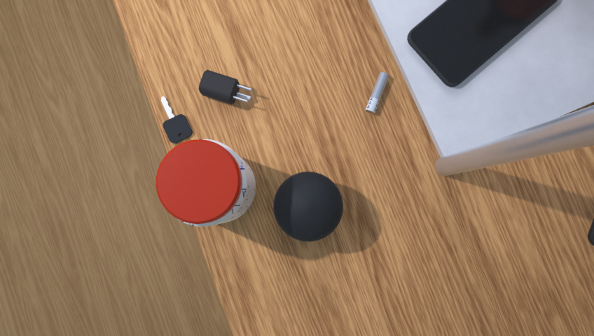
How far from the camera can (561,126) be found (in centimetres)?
24.7

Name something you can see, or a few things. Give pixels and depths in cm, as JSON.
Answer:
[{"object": "plug", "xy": [222, 87], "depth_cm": 45.2}, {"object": "ball", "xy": [308, 206], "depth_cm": 40.1}, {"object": "jar", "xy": [204, 183], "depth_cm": 35.8}, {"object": "battery", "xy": [377, 92], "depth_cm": 46.8}]

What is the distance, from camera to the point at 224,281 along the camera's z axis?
461 millimetres

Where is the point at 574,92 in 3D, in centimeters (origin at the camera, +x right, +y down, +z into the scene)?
(29.0, -7.9, 46.9)

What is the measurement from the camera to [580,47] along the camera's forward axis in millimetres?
473

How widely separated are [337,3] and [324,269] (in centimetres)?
28.7

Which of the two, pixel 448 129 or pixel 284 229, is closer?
pixel 284 229

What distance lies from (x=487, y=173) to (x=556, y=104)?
101 millimetres

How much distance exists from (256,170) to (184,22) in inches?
7.10

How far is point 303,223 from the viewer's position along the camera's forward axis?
40.3cm

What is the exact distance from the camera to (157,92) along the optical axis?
0.478 m

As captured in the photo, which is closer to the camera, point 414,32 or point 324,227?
point 324,227

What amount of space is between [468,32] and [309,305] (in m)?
0.328

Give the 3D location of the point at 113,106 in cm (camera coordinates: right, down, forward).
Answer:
(-55.1, -18.6, 134.0)

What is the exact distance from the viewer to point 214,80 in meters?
0.453

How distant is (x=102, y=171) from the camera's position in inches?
52.10

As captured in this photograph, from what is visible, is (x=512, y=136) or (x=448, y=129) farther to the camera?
(x=448, y=129)

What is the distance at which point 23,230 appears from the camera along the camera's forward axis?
130.8 centimetres
